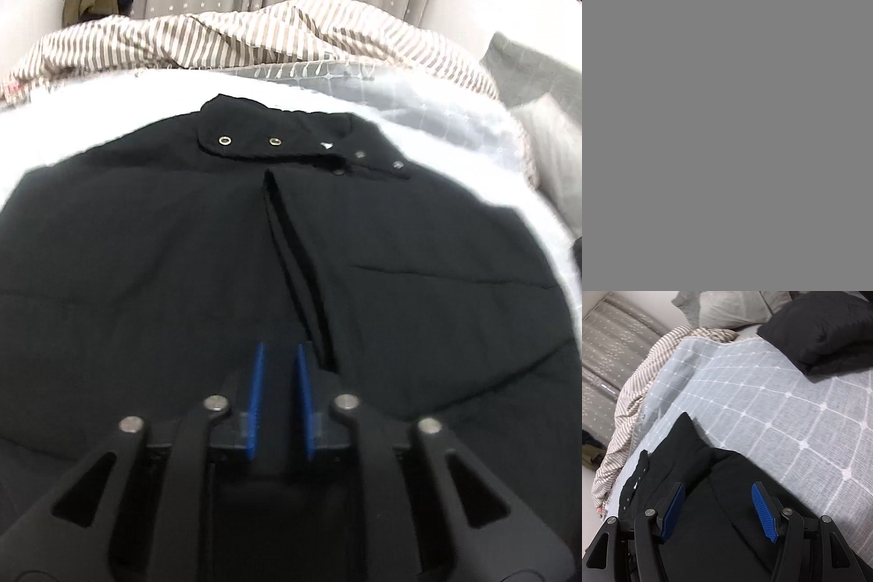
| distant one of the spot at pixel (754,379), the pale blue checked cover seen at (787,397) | The spot at pixel (754,379). |
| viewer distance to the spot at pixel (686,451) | 0.26 metres. |
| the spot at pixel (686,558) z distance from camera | 0.13 metres. |
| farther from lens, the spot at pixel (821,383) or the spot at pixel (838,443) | The spot at pixel (821,383). |
